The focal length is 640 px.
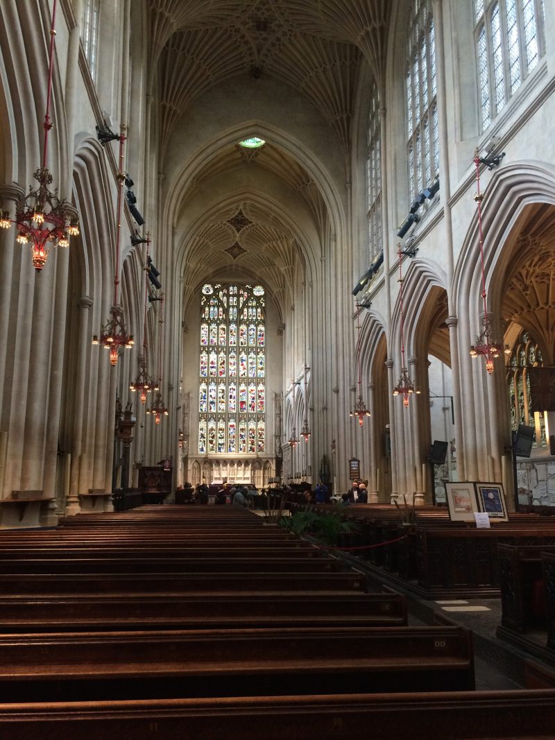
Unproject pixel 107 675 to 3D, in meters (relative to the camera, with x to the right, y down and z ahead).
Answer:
(-0.55, 1.00, 2.10)

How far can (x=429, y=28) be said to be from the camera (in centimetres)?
1816

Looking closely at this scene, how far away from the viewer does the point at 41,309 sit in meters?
9.56

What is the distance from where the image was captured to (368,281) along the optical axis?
77.8 ft

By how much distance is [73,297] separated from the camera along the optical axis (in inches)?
552

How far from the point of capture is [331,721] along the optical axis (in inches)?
62.1

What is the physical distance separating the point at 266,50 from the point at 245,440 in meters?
26.8

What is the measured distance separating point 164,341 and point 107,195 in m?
14.1

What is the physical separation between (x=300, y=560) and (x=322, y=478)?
24.3 m

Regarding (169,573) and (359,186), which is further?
(359,186)

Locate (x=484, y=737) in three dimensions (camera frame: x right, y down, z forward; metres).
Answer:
(0.51, 0.91, 1.60)

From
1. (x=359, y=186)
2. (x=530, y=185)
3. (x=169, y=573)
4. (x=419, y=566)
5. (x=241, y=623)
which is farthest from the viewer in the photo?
(x=359, y=186)

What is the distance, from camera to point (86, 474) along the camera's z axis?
13172 mm

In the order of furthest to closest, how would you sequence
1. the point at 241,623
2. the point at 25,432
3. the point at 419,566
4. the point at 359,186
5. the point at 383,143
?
the point at 359,186 > the point at 383,143 > the point at 25,432 > the point at 419,566 > the point at 241,623

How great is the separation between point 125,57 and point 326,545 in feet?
42.4

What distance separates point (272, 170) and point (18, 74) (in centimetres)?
2408

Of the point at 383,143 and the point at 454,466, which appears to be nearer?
the point at 383,143

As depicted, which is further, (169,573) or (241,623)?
(169,573)

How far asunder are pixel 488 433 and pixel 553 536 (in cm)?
700

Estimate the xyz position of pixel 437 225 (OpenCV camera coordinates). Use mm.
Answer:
(4095, -3713, 16516)

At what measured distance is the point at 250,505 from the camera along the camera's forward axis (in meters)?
32.1

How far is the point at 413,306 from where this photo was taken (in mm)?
18844

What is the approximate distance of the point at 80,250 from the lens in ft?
45.7
